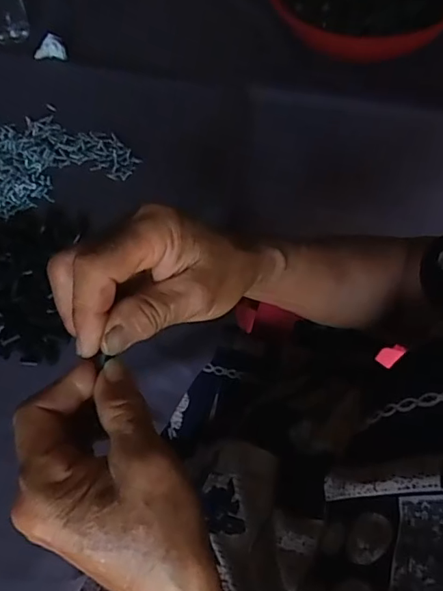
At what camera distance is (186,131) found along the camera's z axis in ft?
2.099

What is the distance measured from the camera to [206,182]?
69.5cm

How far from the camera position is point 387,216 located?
70.2cm

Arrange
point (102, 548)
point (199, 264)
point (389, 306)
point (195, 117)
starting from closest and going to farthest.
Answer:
point (102, 548) → point (199, 264) → point (389, 306) → point (195, 117)

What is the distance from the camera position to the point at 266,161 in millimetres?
666

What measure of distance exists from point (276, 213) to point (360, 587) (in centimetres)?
53.8

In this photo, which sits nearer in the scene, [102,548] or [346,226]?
[102,548]

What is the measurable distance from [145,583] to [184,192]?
57.3cm

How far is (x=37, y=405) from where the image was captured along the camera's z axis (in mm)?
216

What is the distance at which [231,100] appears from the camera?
0.608 metres

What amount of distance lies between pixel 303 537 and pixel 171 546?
0.140m

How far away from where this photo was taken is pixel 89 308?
225 mm

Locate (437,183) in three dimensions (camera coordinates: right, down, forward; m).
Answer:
(0.278, -0.144, 0.666)

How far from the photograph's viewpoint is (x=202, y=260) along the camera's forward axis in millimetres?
251

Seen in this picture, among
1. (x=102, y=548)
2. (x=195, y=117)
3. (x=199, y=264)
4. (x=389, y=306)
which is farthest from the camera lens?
(x=195, y=117)

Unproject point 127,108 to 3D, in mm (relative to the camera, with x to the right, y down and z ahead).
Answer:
(-118, -233, 626)

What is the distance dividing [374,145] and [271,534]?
494mm

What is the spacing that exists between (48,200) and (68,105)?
182 millimetres

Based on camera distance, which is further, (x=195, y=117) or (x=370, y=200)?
(x=370, y=200)

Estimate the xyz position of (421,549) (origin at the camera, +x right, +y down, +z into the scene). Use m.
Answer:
(0.091, 0.116, 0.235)

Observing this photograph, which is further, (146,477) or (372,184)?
(372,184)

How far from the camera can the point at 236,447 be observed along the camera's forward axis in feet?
1.309

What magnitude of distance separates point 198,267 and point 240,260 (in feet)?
0.092
